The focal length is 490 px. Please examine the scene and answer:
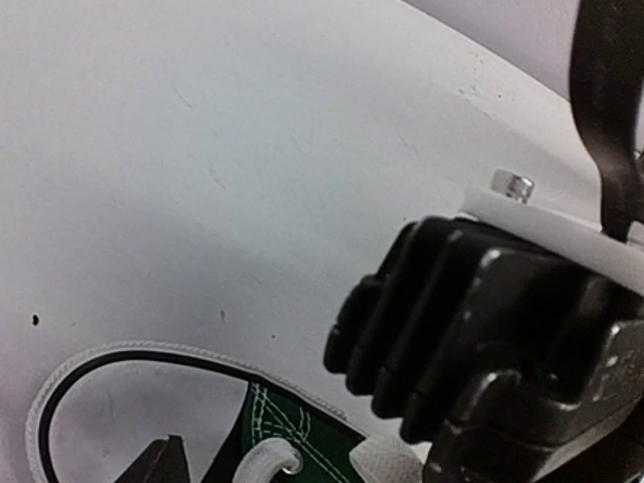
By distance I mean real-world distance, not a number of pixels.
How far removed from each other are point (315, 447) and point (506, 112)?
405 millimetres

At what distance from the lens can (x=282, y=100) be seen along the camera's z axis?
327 mm

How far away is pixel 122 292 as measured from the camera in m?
0.203

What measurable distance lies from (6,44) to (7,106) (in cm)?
6.8

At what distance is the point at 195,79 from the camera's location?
30.9 cm

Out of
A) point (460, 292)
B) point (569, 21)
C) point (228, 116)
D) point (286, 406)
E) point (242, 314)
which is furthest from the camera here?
point (569, 21)

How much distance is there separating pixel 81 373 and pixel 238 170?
14.3 cm

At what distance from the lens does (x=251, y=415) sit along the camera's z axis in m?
0.147

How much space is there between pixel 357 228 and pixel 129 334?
14.0cm

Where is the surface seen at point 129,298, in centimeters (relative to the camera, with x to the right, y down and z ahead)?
(-8.3, 2.5, 20.2)

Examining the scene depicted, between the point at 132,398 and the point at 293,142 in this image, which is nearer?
the point at 132,398

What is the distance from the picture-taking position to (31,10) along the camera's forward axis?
11.59 inches

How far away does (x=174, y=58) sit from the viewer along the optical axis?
0.316 m

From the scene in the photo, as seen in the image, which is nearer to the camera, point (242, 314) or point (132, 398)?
point (132, 398)

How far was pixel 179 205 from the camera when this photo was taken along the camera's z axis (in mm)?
243

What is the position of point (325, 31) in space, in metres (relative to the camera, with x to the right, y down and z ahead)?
(0.004, -0.189, 0.417)

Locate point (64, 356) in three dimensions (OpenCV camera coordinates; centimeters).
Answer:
(-10.2, 4.7, 17.5)

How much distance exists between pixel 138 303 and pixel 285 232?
87 mm

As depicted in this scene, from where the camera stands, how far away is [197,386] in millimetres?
188

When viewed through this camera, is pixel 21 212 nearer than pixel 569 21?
Yes

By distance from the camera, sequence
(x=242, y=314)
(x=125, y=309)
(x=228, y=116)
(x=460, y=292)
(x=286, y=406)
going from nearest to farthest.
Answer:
1. (x=460, y=292)
2. (x=286, y=406)
3. (x=125, y=309)
4. (x=242, y=314)
5. (x=228, y=116)

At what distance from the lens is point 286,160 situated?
292 mm

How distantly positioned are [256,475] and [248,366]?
7.3 centimetres
